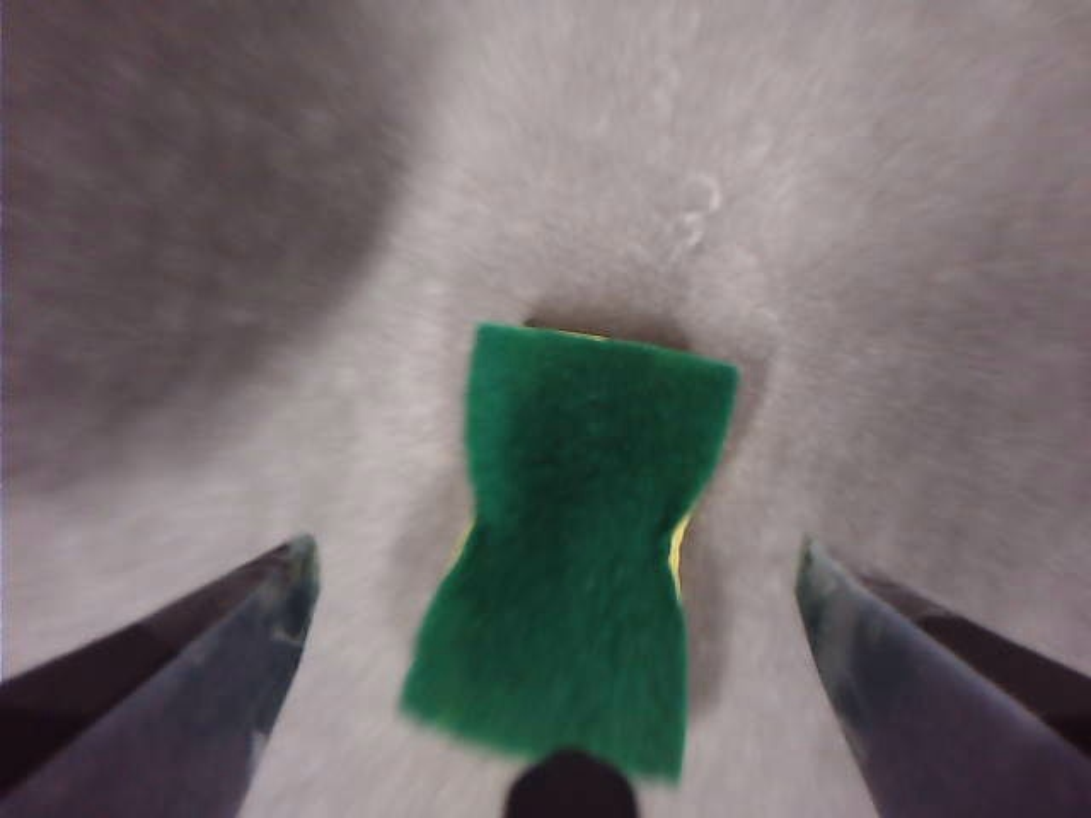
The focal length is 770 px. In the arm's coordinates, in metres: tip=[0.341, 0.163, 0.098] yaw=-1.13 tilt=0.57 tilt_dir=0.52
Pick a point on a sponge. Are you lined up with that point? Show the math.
Sponge: at (551, 639)
Going straight down, the gripper lands at: (566, 557)
Gap right in the picture ≈ -0.004 m
Gap up in the picture ≈ -0.019 m
Picture right, in the arm's axes = (cos(yaw), sin(yaw)) = (cos(-1.13), sin(-1.13)) = (0.427, -0.904)
Picture up, in the arm's axes = (-sin(yaw), cos(yaw)) = (0.904, 0.427)
Move = gap right · picture right + gap up · picture up = -0.004 · (0.427, -0.904) + (-0.019) · (0.904, 0.427) = (-0.019, -0.004) m
Target = tip + move = (0.341, 0.163) + (-0.019, -0.004) = (0.322, 0.159) m
Length of the move = √((-0.019)² + (-0.004)²) = 0.019 m
Lined up (within 0.02 m)? 0.019 < 0.02, so yes
